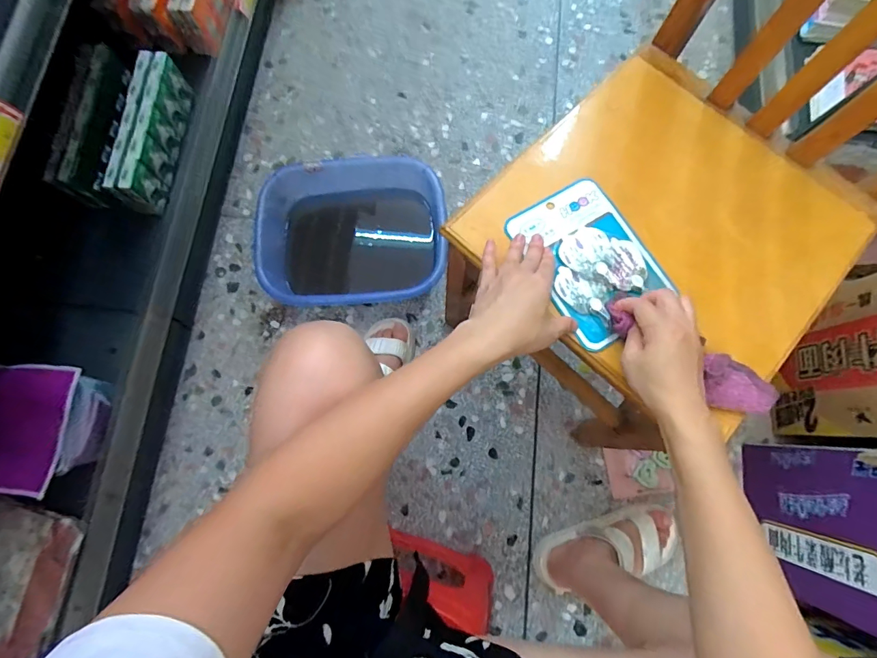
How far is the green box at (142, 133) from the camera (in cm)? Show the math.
Edge pixels: (170, 57), (129, 207)
Physical size: about 27.1 cm
Apparent size = sqrt((170 - 129)^2 + (207 - 57)^2) = 156 px
Focal length: about 430 px
Depth = focal length * physical size / apparent size = 430 * 27.1 / 156 = 74.7 cm
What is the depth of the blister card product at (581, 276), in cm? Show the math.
Edge pixels: (526, 208), (614, 340)
Physical size: about 17.7 cm
Apparent size = sqrt((614 - 526)^2 + (340 - 208)^2) = 159 px
Depth = focal length * physical size / apparent size = 430 * 17.7 / 159 = 47.9 cm
